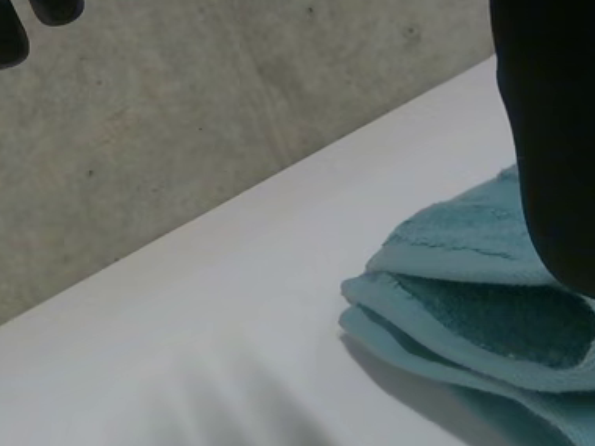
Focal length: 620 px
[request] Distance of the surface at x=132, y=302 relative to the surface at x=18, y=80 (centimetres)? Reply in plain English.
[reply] 26.4 centimetres or so.
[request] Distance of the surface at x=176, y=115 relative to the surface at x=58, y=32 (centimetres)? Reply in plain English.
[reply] 14.9 centimetres or so.
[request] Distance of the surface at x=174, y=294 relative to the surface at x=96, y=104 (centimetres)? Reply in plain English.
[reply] 24.9 centimetres or so.
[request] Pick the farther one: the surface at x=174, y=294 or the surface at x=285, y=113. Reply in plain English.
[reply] The more distant is the surface at x=285, y=113.
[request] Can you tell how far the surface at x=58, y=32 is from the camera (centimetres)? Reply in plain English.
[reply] Depth: 60.4 centimetres.
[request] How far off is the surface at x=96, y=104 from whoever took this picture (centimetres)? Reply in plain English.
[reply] Roughly 63.2 centimetres from the viewpoint.
